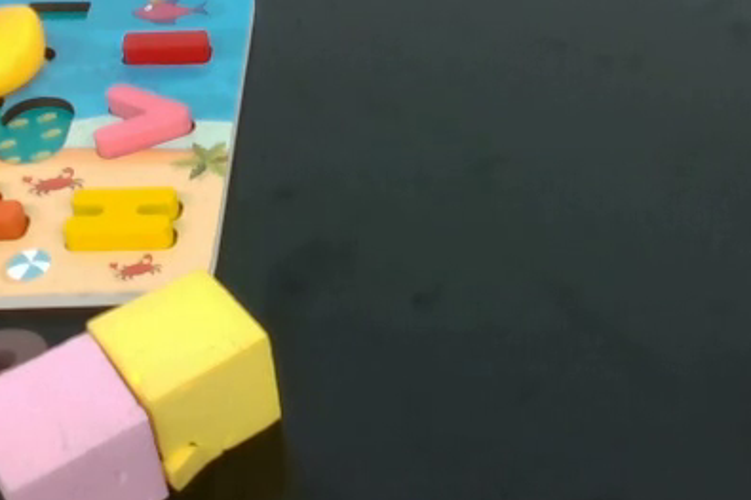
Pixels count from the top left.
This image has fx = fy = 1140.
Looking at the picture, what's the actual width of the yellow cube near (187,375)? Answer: 3.5 centimeters
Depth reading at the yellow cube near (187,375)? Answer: 28.1 centimeters
